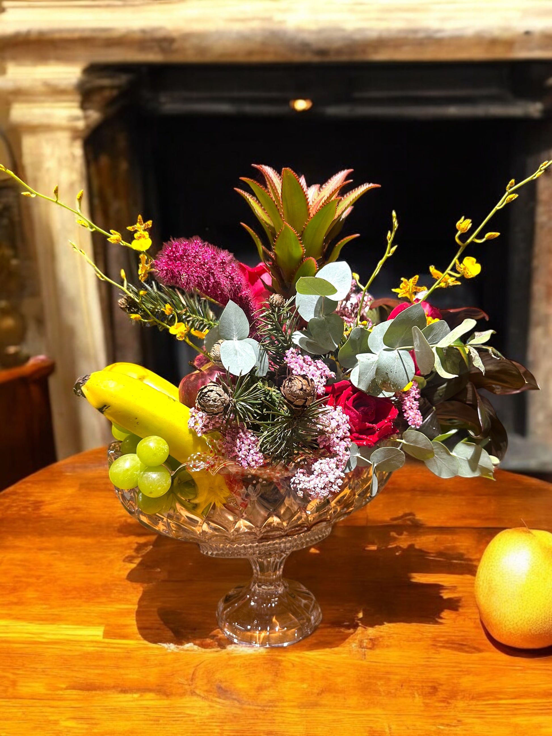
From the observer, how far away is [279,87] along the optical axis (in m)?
1.83

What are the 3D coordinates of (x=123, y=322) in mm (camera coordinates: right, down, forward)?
(-434, -129, 1993)

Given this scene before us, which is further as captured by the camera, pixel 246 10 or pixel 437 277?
pixel 246 10

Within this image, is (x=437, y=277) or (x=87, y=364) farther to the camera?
(x=87, y=364)

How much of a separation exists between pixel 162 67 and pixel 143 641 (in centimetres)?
157

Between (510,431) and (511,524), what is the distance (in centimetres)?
127

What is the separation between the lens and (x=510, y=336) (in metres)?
2.01

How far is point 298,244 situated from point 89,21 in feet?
4.77

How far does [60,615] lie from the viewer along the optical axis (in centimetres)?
71

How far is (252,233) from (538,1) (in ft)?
4.78

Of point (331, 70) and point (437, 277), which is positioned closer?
point (437, 277)

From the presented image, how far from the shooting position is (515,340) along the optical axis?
2.00m

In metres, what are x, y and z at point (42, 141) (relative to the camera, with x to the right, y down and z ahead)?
(-0.61, -0.60, 1.83)

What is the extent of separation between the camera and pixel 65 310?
1945 millimetres

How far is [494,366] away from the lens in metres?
0.65

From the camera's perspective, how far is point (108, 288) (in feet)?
6.51

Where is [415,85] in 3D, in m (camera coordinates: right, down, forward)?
(0.36, -0.74, 1.82)

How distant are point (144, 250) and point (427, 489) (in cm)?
57

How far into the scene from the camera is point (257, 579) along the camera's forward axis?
0.71 metres

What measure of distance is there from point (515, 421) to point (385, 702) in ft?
5.33

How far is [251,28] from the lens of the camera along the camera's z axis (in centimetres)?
177
